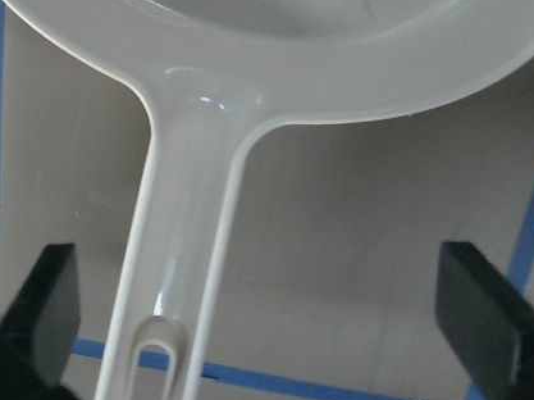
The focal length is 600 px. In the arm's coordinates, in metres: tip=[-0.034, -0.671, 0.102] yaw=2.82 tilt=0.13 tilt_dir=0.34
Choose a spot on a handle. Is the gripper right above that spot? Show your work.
Handle: pixel (205, 119)
Where the gripper would land: (269, 142)
Gap right in the image ~ -0.022 m
Gap up in the image ~ 0.021 m
Image right, in the arm's axes = (cos(yaw), sin(yaw)) = (cos(2.82), sin(2.82)) = (-0.949, 0.316)
Image up, in the arm's axes = (-sin(yaw), cos(yaw)) = (-0.316, -0.949)
Move = gap right * image right + gap up * image up = -0.022 * (-0.949, 0.316) + 0.021 * (-0.316, -0.949) = (0.014, -0.027) m
New position = tip + move = (-0.034, -0.671) + (0.014, -0.027) = (-0.020, -0.698) m
Length of the move = sqrt(0.014**2 + (-0.027)**2) = 0.030 m
Lined up (within 0.02 m)? 0.030 >= 0.02, so no
